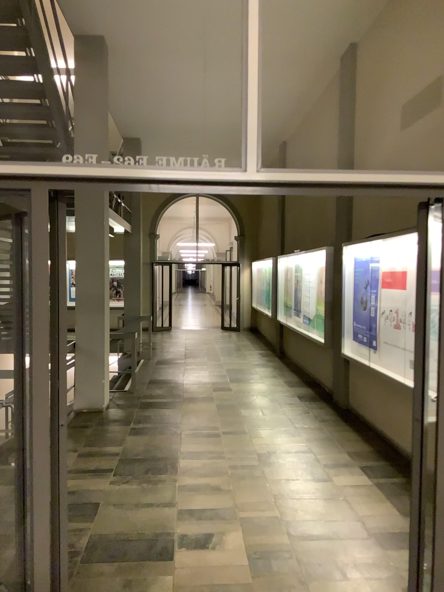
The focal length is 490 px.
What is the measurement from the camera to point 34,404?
2004 mm

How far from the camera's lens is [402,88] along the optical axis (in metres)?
4.80

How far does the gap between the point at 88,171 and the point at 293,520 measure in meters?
2.83

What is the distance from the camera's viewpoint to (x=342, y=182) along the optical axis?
2.06 metres

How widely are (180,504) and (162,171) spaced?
2.74 metres

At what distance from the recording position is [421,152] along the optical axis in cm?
456

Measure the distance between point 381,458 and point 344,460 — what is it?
381 millimetres

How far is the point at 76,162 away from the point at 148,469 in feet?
10.5

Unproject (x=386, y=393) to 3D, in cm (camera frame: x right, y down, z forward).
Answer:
(166, 104, 493)

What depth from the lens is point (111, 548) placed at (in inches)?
122

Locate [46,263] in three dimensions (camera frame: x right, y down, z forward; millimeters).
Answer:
(-740, -110, 2074)

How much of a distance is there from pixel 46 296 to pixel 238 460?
121 inches

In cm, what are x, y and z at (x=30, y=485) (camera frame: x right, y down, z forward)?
(-77, 79, 197)

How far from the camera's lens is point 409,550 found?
7.92 ft

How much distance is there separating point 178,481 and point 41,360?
8.12 ft

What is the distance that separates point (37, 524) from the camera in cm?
198

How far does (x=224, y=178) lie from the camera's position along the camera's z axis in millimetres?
2004

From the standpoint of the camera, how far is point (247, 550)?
3100 mm
